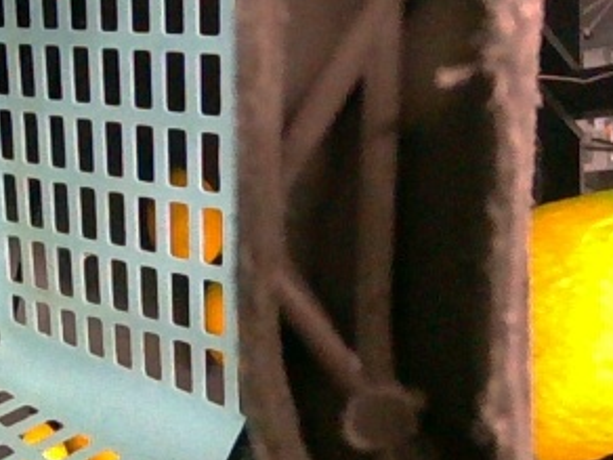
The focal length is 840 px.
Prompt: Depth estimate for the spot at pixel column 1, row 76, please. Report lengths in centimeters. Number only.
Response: 35.4

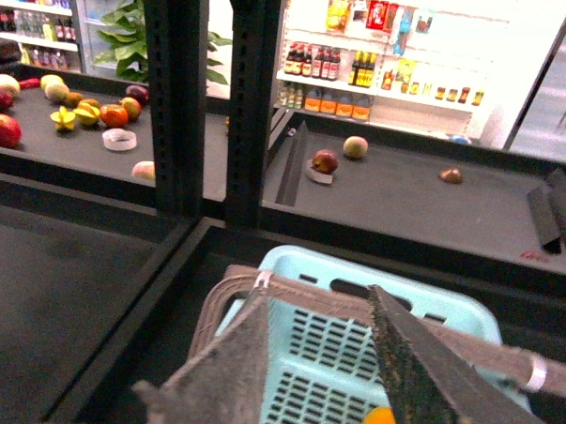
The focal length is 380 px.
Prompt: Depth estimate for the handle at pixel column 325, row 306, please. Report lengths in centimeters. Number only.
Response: 28.4

